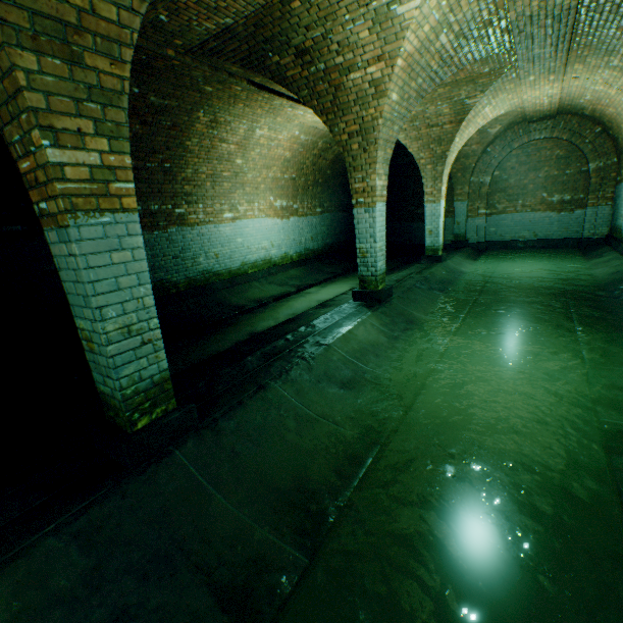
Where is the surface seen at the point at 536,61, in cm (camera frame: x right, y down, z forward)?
(444, -492, 658)

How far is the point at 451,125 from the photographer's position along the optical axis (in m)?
8.77

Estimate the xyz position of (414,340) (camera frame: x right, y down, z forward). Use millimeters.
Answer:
(1657, 468, 5300)

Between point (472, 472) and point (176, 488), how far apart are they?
7.89 feet

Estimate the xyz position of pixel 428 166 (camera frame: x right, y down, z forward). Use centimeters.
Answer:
(346, -427, 977)

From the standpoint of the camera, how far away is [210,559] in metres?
2.05

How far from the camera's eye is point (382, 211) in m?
6.31

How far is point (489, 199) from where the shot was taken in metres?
13.7

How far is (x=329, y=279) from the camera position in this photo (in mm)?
11857

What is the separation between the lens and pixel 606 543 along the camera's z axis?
2.13 metres

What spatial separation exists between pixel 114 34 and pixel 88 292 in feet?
5.41

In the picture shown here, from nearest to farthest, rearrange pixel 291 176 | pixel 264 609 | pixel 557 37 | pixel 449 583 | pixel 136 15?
pixel 264 609, pixel 449 583, pixel 136 15, pixel 557 37, pixel 291 176

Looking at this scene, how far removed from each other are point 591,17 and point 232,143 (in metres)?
7.27

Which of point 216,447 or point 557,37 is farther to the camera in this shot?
point 557,37

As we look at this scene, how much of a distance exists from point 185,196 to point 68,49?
6.73m

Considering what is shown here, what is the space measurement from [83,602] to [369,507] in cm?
188

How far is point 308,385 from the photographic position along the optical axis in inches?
149

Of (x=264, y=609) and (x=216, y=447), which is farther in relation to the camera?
(x=216, y=447)

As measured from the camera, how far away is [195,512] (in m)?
2.31

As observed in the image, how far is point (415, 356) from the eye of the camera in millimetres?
4755

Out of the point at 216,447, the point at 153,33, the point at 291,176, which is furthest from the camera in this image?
the point at 291,176

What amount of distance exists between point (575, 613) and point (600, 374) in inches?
117

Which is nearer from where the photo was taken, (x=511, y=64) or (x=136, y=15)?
(x=136, y=15)
